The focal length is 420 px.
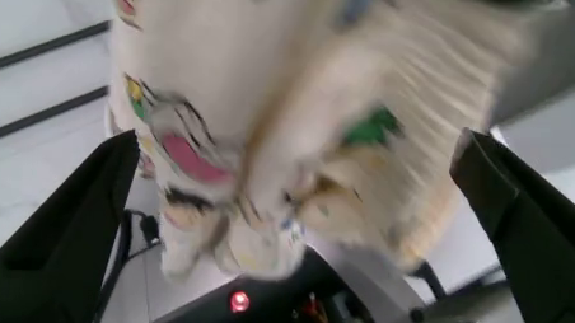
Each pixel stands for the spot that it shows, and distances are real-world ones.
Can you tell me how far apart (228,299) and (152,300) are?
0.101 metres

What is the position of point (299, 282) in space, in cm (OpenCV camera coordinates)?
(1.7, 17.3, 59.6)

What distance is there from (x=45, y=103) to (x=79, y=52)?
0.435ft

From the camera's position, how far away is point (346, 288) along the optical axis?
610 millimetres

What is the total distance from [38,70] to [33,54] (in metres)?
0.038

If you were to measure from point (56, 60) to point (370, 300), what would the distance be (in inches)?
30.42

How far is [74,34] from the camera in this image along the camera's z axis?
862mm

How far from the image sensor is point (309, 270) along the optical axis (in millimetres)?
603

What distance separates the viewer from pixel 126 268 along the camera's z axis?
1.790ft

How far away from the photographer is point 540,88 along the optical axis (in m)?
1.113

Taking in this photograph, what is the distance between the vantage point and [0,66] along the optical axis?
31.87 inches

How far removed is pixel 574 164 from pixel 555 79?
443 mm

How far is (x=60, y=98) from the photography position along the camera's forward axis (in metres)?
0.825

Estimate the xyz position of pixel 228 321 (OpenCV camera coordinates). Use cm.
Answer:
(-7.9, 21.3, 55.2)

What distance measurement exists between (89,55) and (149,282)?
0.558m

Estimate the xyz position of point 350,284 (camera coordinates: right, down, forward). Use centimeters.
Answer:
(9.1, 17.8, 60.9)

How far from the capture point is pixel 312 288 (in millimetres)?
598

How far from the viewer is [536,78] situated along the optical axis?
3.661ft
